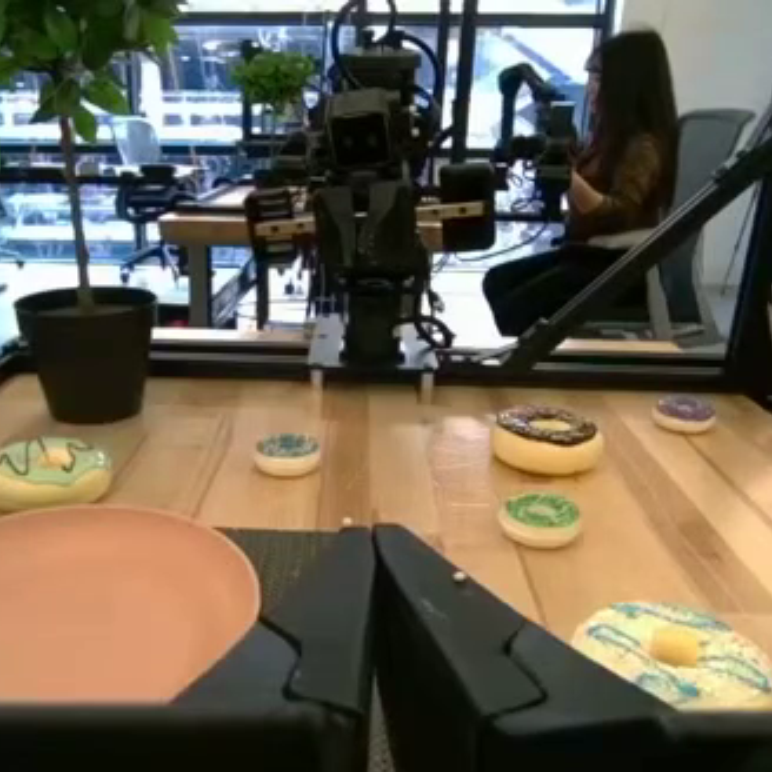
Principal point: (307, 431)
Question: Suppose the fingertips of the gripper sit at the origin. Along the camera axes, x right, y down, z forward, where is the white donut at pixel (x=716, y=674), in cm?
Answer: (15.7, 8.0, 19.9)

